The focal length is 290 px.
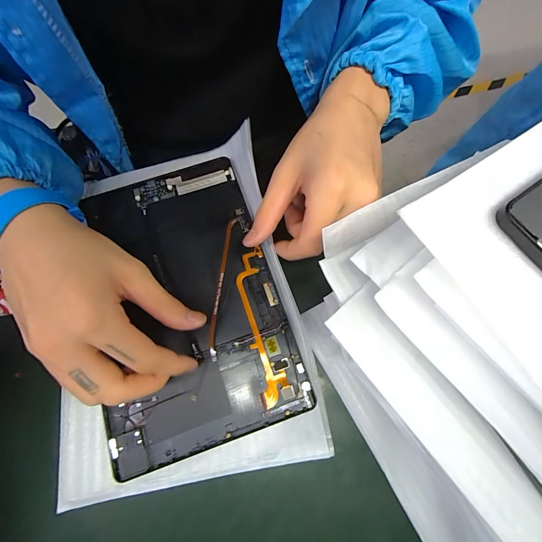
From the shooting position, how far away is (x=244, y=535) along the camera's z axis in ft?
0.66

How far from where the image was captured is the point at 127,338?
17.7 centimetres

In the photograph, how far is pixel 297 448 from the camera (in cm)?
20.7

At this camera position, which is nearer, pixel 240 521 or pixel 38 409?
pixel 240 521

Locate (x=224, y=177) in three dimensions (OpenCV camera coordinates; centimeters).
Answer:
(-4.5, -9.0, 27.8)

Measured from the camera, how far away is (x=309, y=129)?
217 mm

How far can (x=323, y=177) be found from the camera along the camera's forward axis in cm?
19.1

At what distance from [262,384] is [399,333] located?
0.409 ft

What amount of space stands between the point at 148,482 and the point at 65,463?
0.199ft

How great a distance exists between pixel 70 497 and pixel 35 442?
4.9 centimetres

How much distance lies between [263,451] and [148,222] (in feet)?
0.70

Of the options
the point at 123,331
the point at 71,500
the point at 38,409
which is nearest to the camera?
the point at 123,331

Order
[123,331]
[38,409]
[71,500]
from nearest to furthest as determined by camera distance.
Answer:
[123,331]
[71,500]
[38,409]

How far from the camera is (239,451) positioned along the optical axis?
0.694 ft

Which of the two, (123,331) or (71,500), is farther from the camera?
(71,500)

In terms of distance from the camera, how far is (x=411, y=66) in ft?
0.74

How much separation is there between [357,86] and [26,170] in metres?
0.25

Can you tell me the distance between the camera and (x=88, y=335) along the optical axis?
0.529ft

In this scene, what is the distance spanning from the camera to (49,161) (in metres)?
0.23

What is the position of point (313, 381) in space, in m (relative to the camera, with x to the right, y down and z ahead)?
(0.032, 0.085, 0.223)

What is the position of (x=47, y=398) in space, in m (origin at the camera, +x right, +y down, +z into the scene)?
(-0.180, 0.102, 0.233)

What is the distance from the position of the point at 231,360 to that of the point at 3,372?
17.8cm
